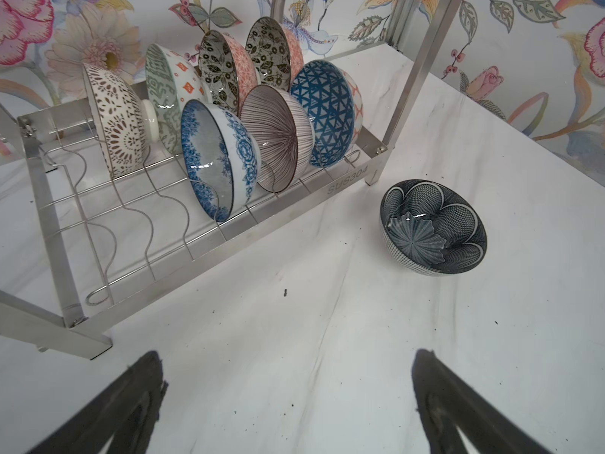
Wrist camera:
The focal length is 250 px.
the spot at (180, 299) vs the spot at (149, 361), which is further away the spot at (180, 299)
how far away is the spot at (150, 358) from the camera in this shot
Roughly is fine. 9 cm
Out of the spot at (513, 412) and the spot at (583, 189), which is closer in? the spot at (513, 412)
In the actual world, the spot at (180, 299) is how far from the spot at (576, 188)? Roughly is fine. 60 cm
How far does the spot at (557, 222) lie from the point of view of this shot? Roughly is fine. 39 cm
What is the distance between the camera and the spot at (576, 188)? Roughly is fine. 43 cm
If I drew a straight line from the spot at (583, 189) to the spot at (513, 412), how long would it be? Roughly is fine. 37 cm
